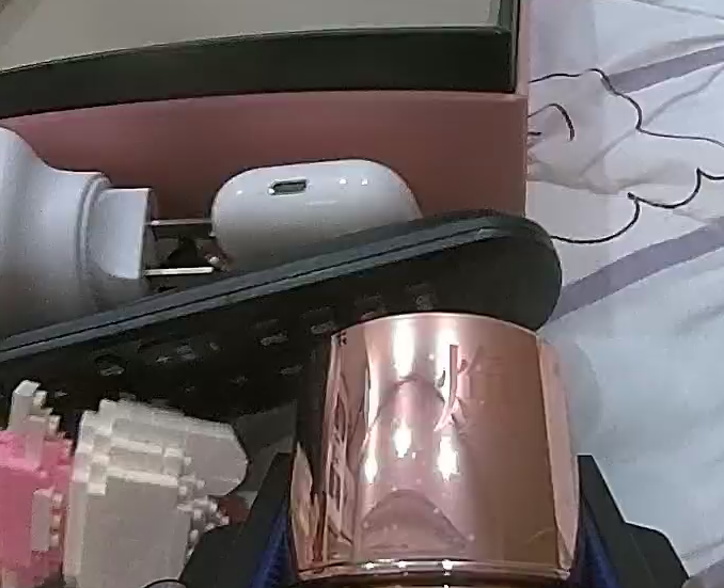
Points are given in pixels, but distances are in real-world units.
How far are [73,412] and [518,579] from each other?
0.087 meters

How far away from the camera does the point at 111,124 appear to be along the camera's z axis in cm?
14.2

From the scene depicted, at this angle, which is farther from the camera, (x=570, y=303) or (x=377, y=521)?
(x=570, y=303)

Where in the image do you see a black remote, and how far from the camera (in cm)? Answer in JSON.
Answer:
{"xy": [230, 315], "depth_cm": 11.1}

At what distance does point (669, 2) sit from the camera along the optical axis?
0.199 metres

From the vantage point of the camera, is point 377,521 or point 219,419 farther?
point 219,419

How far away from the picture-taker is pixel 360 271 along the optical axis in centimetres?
10.8

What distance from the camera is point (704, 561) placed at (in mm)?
104

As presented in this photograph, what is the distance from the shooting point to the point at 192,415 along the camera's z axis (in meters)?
0.125

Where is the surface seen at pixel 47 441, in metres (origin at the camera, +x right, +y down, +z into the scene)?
(-0.056, 0.026, 0.106)

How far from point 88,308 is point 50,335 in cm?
1.4

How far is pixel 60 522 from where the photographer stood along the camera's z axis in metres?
0.103

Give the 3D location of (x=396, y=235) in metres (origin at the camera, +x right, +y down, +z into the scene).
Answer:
(0.006, -0.010, 0.112)

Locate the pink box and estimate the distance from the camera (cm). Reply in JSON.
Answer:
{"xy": [187, 133], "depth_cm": 14.0}

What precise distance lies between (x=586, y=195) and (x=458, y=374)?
0.272 ft

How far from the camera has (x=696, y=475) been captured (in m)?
0.114

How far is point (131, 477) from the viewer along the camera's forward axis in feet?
0.341

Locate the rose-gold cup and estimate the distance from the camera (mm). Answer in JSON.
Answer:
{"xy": [433, 486], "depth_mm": 86}

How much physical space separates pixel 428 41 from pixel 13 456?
0.346ft

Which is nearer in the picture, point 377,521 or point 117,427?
point 377,521
